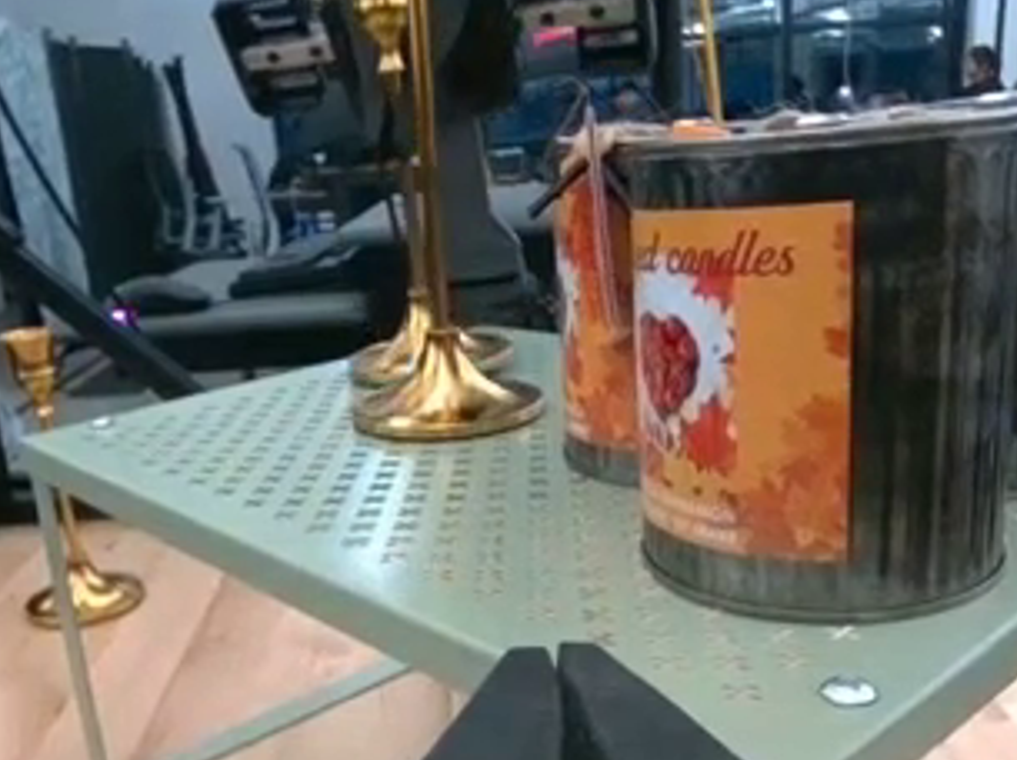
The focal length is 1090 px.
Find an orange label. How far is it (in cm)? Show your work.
Pixel: (745, 268)
Opposite edges: (743, 211), (743, 551)
Size in pixels = 551 − 211 = 340 px
Real size ≈ 5.7 cm
Distance from the camera = focal length × real size ÷ size in pixels = 1090 × 5.7 ÷ 340 = 18.3 cm
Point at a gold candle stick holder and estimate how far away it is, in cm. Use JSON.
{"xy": [108, 595], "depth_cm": 62.8}
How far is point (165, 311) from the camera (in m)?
1.249
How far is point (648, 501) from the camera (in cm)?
20.8
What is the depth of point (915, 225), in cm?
16.3
